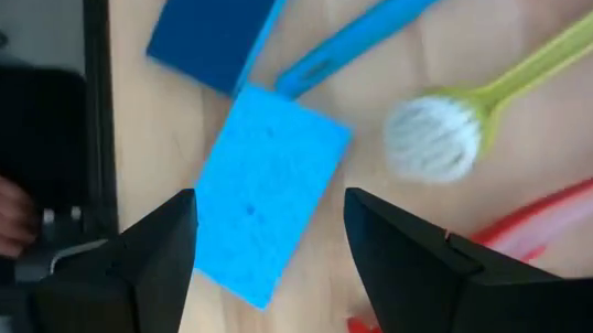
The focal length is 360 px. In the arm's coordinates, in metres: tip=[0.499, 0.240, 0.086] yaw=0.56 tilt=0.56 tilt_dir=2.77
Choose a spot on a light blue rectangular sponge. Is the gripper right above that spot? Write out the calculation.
Light blue rectangular sponge: at (269, 210)
Going straight down, the gripper lands at: (320, 198)
Gap right in the picture ≈ -0.025 m
Gap up in the picture ≈ -0.007 m
Picture right, in the arm's axes = (cos(yaw), sin(yaw)) = (cos(0.56), sin(0.56)) = (0.847, 0.531)
Picture up, in the arm's axes = (-sin(yaw), cos(yaw)) = (-0.531, 0.847)
Move = gap right × picture right + gap up × picture up = -0.025 × (0.847, 0.531) + (-0.007) × (-0.531, 0.847) = (-0.017, -0.019) m
Goal = tip + move = (0.499, 0.240) + (-0.017, -0.019) = (0.482, 0.221) m
Length of the move = √((-0.017)² + (-0.019)²) = 0.025 m
Lined up (within 0.02 m)? 0.025 ≥ 0.02, so no
